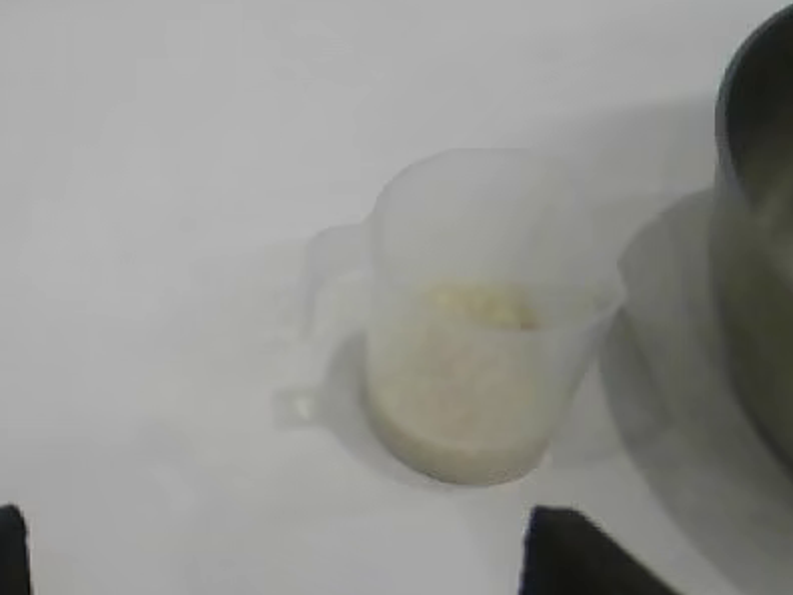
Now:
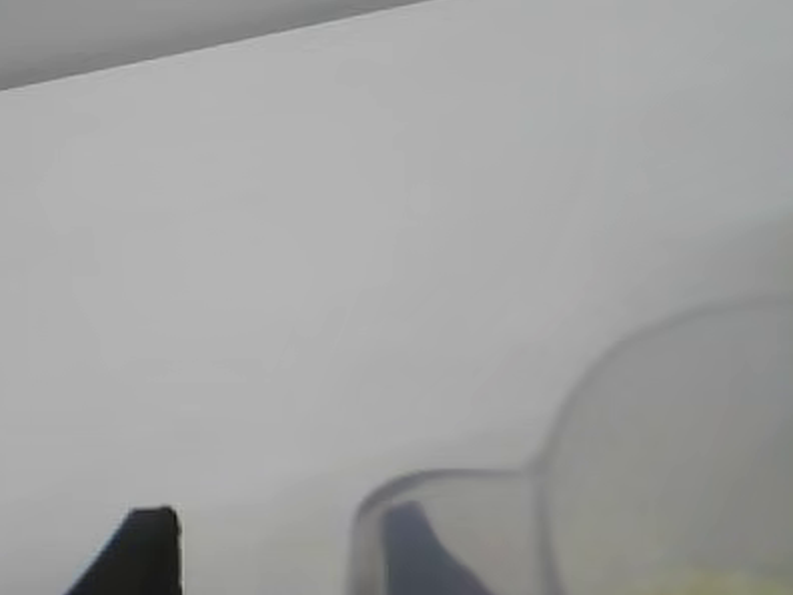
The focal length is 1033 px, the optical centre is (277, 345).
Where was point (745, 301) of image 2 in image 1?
[563, 160]
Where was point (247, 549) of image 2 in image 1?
[273, 257]
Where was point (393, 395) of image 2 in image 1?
[358, 191]
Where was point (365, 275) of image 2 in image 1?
[350, 125]
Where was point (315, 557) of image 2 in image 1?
[308, 263]
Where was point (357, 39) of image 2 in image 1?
out of view
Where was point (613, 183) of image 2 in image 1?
[507, 84]
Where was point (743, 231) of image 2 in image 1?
[575, 120]
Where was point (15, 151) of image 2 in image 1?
[133, 25]
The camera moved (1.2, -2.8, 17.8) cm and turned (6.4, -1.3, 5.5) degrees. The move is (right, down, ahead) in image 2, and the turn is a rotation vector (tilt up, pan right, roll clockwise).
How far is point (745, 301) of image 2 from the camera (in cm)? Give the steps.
In image 1: (563, 160)
Lens distortion: small
With the camera's turn undone = (563, 160) rotated by (-6.4, 1.3, -5.5) degrees = (570, 249)
Shift in x = 570 - 745 = -175 px
Pixels from centre = 570 - 277 = 293 px
Depth = (focal length * move right - pixels from centre * move ahead) / shift = (1033 * 1.2 - 293 * 17.8) / (-175) = (1239.6 - 5215.4) / (-175) = -3975.8 / (-175) = 22.7 cm
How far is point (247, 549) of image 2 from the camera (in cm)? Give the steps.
In image 1: (273, 257)
Lens distortion: small
With the camera's turn undone = (273, 257) rotated by (-6.4, 1.3, -5.5) degrees = (294, 372)
Shift in y = 372 - 549 = -177 px
Pixels from centre = 372 - 345 = 27 px
Depth = (focal length * move down - pixels from centre * move ahead) / shift = (1033 * (-2.8) - 27 * 17.8) / (-177) = (-2892.4 - 480.6) / (-177) = -3373 / (-177) = 19.1 cm
